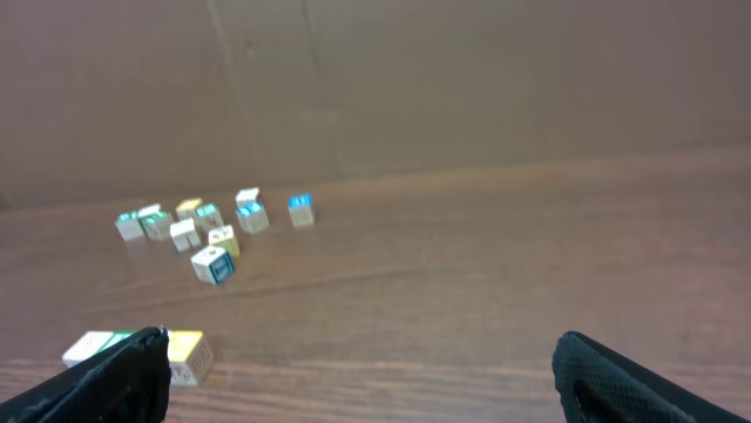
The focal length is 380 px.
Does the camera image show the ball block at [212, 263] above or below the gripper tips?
Above

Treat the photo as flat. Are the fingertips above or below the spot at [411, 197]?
Below

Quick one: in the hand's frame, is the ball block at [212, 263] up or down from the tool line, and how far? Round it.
Down 16 centimetres

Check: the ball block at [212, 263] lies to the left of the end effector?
Yes

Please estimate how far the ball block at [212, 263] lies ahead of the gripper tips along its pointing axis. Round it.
29 centimetres

